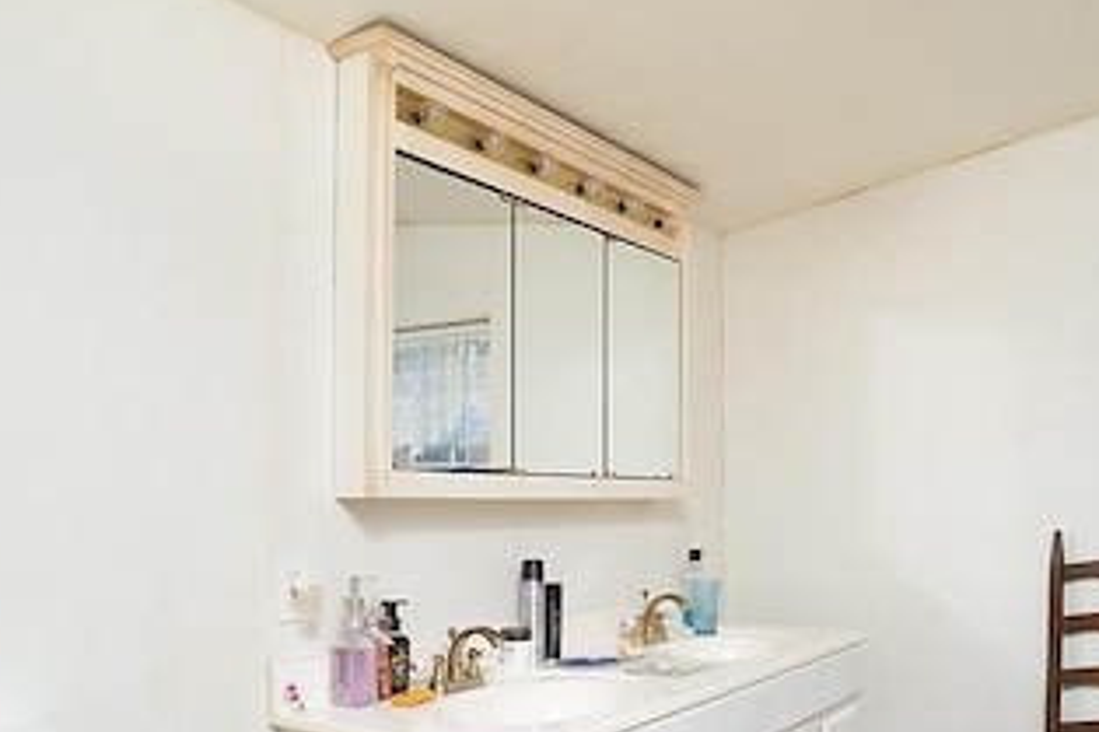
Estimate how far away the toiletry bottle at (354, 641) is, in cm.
180.2
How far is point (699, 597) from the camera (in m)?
2.79
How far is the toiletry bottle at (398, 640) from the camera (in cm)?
185.7
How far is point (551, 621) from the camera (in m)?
2.31
